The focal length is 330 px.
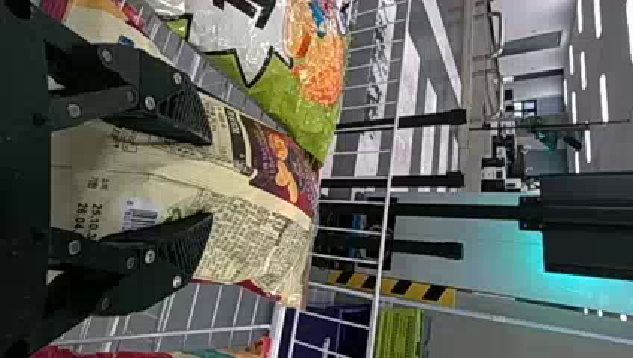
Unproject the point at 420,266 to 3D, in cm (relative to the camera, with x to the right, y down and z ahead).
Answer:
(58.7, 52.7, 192.0)

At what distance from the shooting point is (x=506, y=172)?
8.286 meters

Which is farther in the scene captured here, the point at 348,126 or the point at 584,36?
the point at 584,36

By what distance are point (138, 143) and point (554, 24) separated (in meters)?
10.268

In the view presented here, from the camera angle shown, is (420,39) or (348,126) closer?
(348,126)

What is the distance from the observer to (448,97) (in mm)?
4977

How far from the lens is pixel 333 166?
227.2 cm

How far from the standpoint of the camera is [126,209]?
0.149 meters

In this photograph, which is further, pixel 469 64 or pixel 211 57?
pixel 469 64

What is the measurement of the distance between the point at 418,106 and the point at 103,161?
384.2 centimetres

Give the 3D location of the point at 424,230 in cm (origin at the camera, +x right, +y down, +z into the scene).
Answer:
(62.8, 32.2, 197.0)

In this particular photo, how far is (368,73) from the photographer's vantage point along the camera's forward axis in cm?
254.3

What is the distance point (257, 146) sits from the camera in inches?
8.54

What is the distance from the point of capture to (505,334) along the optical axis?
1.567 m

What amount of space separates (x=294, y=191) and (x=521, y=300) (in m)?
1.895

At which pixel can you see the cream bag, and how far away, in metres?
(247, 246), 0.213 metres

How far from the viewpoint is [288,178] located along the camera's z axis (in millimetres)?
240

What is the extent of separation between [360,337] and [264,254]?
1.882 metres
